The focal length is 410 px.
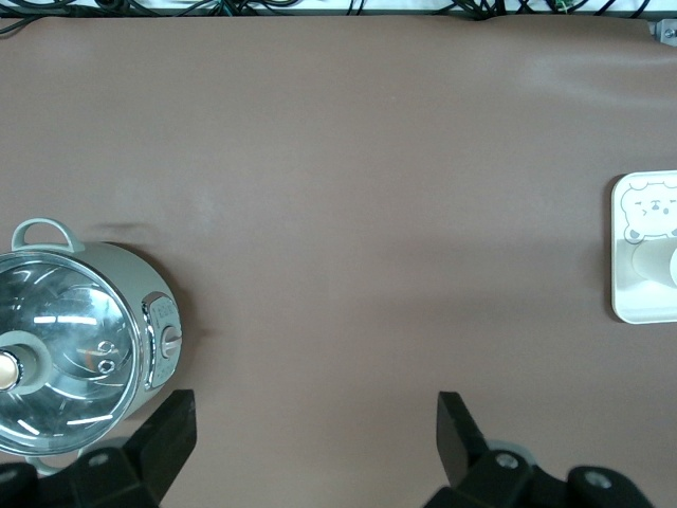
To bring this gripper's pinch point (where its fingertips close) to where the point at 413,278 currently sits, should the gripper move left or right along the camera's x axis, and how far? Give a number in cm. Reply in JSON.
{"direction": "right", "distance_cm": 11.5}

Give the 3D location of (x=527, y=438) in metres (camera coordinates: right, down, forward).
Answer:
(0.283, 0.275, 0.620)

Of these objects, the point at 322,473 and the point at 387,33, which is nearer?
the point at 387,33

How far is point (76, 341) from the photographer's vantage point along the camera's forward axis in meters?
0.542

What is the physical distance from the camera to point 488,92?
585 mm

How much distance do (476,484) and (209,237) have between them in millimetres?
554

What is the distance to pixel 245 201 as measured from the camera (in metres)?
0.592

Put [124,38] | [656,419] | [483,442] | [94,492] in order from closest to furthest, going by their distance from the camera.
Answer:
[94,492], [483,442], [124,38], [656,419]

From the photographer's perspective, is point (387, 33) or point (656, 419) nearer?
point (387, 33)

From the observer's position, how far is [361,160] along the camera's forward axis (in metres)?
0.589

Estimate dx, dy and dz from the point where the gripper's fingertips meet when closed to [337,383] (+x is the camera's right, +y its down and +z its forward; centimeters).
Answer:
(0.4, 12.4, 44.7)

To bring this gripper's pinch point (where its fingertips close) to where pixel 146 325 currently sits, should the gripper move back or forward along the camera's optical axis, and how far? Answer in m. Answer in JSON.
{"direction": "forward", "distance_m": 0.320}

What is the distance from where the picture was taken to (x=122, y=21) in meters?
0.573

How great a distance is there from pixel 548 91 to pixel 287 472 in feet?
2.240

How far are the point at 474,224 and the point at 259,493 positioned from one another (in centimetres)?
51.9

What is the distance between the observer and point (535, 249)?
0.601 meters

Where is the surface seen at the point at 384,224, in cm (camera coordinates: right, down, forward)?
(6.2, -4.9, 59.6)

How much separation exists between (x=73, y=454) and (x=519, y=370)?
0.666m

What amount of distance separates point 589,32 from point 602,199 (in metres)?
0.239

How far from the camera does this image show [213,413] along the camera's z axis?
613 mm

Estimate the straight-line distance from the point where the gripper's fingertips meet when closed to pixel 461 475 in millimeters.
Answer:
66

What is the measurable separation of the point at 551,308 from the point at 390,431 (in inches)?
11.92

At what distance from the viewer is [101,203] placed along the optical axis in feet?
1.935

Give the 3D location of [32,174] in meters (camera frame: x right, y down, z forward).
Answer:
(-0.446, -0.122, 0.585)

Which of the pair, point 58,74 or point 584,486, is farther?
point 58,74

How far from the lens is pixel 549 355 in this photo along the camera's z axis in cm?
61.2

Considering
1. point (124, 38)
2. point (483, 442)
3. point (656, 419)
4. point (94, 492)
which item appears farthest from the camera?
point (656, 419)
